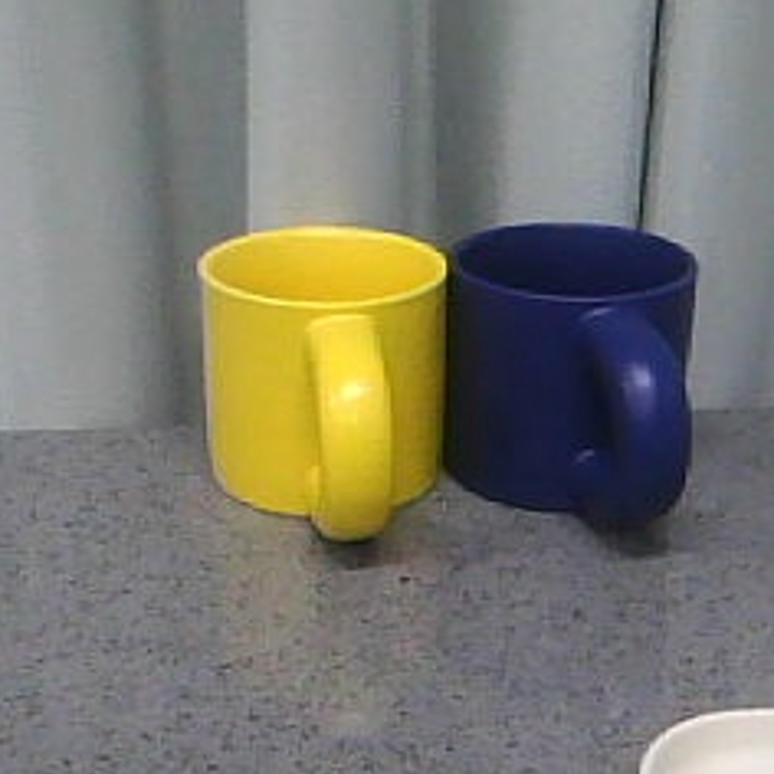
the yellow mug located at x=323, y=316 aperture needed (centimetres): 8.3
the yellow mug located at x=323, y=316 camera distance (centimetres): 53.3
